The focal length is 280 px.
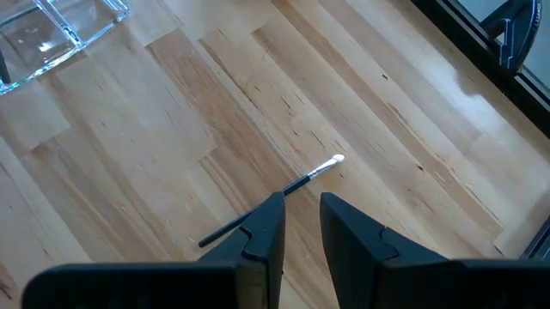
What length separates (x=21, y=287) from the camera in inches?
7.62

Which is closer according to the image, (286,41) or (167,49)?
(167,49)

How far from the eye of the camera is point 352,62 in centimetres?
28.6

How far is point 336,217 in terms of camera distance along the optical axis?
82 mm

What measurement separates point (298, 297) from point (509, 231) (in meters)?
0.213

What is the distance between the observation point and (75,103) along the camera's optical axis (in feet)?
0.761

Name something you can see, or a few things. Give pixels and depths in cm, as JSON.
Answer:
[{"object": "thin white-tipped brush", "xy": [320, 170], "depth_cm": 24.9}]

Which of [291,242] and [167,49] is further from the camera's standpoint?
[167,49]

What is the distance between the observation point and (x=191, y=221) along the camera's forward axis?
0.222 m

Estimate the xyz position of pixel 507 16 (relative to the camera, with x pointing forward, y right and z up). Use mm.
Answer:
(306, 252, 155)

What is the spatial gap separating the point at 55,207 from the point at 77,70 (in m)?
0.118

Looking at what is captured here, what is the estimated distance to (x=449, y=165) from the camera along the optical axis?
27.2 centimetres

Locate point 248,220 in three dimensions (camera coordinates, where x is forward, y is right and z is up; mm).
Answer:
(79, -9, -18)

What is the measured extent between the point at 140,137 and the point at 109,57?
8.3cm

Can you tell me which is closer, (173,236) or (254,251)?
(254,251)

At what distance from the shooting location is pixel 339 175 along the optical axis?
25.2 cm

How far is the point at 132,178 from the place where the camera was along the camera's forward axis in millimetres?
224

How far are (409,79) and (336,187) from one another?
145 millimetres
